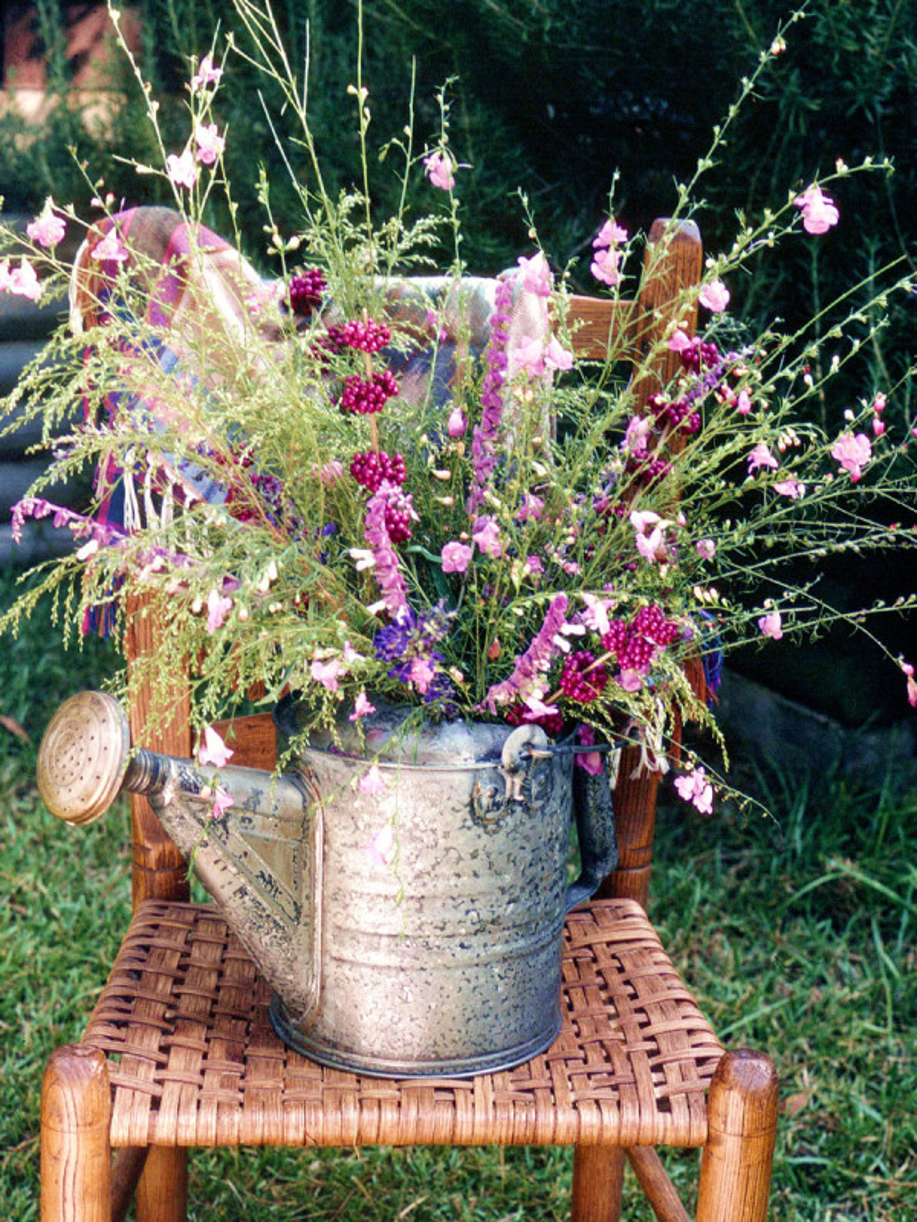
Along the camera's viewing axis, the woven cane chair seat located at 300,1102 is 1245 millimetres out.
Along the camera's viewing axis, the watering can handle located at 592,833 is 1384 millimetres out.
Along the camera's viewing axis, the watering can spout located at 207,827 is 1252 millimetres out.
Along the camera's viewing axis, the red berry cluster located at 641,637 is 1181 millimetres out.
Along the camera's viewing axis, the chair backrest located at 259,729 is 1590 millimetres out.
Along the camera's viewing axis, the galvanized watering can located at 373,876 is 1231 millimetres out.
